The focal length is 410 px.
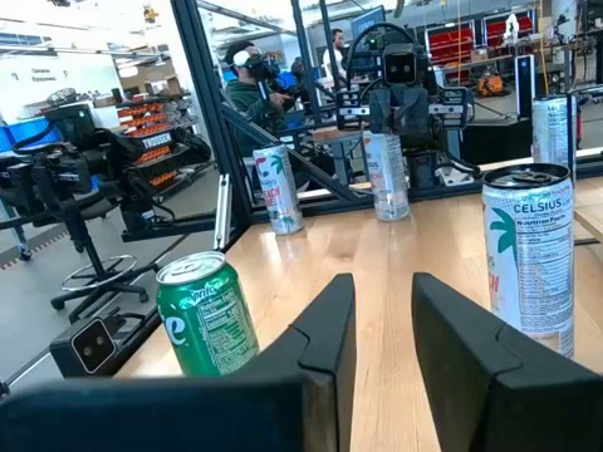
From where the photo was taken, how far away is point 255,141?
77.9cm

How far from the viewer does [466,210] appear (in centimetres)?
62.7

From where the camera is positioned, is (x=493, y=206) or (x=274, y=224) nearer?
(x=493, y=206)

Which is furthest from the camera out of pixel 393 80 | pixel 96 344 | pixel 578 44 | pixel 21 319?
pixel 578 44

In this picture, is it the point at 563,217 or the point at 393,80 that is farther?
the point at 393,80

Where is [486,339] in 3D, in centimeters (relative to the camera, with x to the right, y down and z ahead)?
(3.2, 1.9, 6.6)

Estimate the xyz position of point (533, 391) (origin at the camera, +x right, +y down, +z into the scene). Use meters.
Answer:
(0.030, 0.021, 0.049)

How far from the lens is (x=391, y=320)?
1.292 feet

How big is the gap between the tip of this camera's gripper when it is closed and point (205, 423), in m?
0.077

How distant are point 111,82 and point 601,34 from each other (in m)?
5.565

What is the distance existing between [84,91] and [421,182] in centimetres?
512.2

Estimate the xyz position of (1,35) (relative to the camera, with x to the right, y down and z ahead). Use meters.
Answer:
(-2.979, -1.907, 4.359)

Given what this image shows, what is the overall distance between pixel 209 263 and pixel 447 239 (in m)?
0.351

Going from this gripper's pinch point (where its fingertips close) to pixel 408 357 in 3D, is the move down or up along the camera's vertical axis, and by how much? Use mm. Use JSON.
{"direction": "down", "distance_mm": 94}

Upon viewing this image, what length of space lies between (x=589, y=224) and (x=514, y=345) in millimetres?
432

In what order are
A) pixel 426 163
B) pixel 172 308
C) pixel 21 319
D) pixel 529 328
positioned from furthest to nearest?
pixel 21 319
pixel 426 163
pixel 172 308
pixel 529 328

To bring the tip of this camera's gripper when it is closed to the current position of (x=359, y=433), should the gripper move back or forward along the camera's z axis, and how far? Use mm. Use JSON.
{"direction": "forward", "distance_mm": 173}

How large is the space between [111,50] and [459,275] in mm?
5508

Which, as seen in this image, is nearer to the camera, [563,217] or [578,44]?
[563,217]

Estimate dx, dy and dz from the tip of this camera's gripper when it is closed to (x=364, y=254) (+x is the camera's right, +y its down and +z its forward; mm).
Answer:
(68, 20, 452)

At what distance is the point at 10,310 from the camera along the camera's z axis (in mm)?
2911

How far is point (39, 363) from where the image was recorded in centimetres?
214.4

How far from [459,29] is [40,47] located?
4.387m

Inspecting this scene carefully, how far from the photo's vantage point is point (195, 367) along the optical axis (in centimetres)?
33.0

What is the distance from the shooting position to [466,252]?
1.605 ft

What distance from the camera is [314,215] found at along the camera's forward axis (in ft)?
2.539

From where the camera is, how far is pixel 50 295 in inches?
117.91
